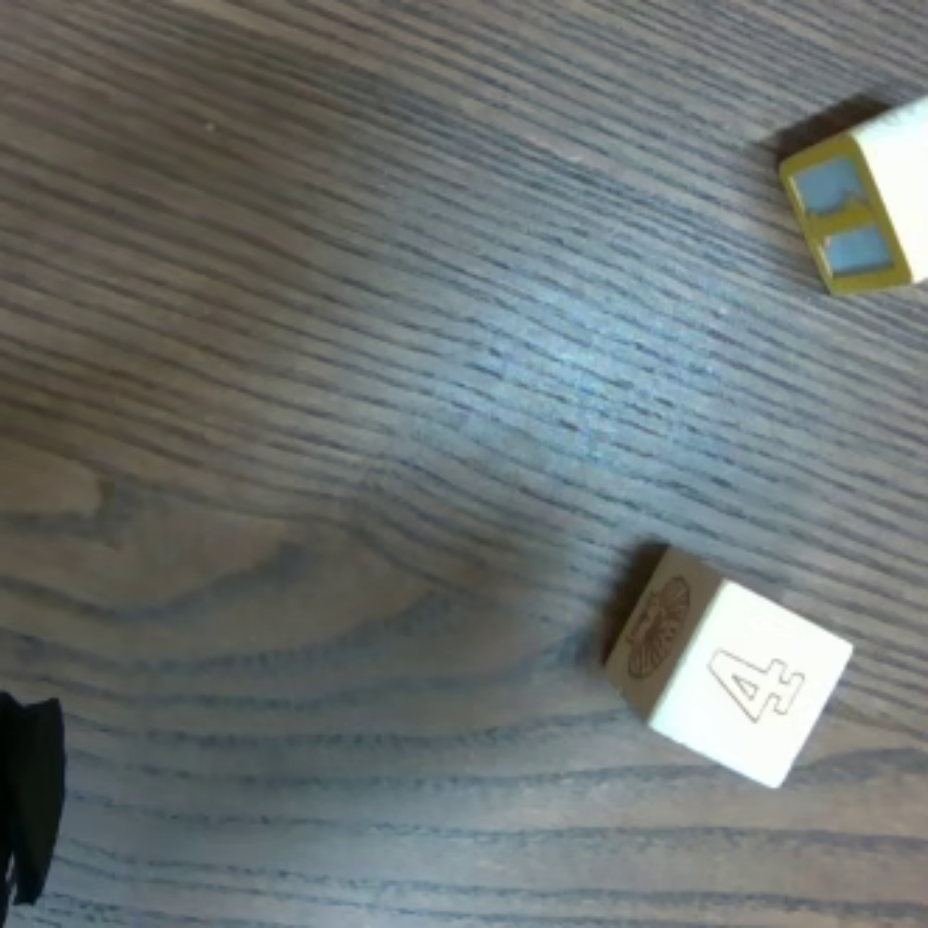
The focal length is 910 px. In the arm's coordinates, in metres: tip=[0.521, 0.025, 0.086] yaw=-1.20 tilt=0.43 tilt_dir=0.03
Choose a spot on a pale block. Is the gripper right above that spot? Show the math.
Pale block: at (727, 665)
Going straight down, the gripper lands at: (405, 573)
Gap right in the picture ≈ 0.055 m
Gap up in the picture ≈ -0.012 m
Picture right, in the arm's axes = (cos(yaw), sin(yaw)) = (cos(-1.20), sin(-1.20)) = (0.362, -0.932)
Picture up, in the arm's axes = (-sin(yaw), cos(yaw)) = (0.932, 0.362)
Move = gap right * picture right + gap up * picture up = 0.055 * (0.362, -0.932) + (-0.012) * (0.932, 0.362) = (0.009, -0.056) m
New position = tip + move = (0.521, 0.025) + (0.009, -0.056) = (0.530, -0.031) m
Distance to move = sqrt(0.009^2 + (-0.056)^2) = 0.057 m
Lined up (within 0.02 m)? 0.057 >= 0.02, so no
